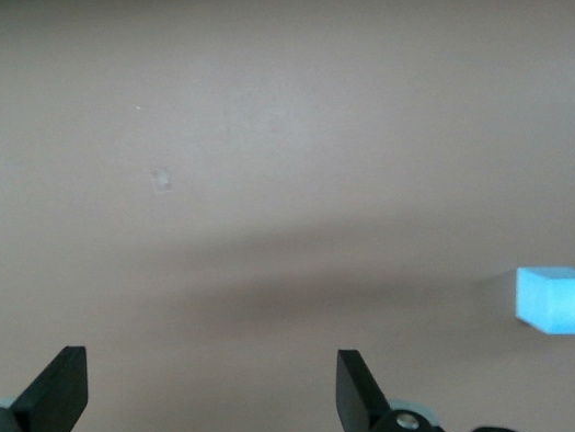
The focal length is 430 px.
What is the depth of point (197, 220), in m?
0.524
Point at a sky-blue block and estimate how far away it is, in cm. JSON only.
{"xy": [551, 293], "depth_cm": 46.9}
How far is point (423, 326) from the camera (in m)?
0.516
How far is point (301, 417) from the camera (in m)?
0.530
